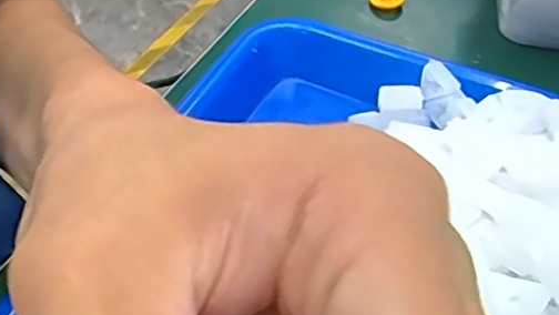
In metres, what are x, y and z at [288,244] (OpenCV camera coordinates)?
(0.001, 0.013, 0.105)

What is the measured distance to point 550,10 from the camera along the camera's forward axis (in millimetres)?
352

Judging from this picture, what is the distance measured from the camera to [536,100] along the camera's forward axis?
26.0 cm

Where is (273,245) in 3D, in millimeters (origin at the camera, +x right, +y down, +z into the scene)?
(-1, 14, 106)

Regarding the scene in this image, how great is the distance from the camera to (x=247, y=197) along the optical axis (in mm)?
111

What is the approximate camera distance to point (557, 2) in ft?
1.140

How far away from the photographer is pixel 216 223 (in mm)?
111

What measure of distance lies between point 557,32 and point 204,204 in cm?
30.8

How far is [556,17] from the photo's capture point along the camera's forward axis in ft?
1.164

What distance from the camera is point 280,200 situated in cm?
10.8

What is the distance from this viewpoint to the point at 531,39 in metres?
0.373

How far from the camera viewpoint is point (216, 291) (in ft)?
0.352

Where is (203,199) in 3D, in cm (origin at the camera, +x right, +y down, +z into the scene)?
(-1.3, 0.7, 11.3)
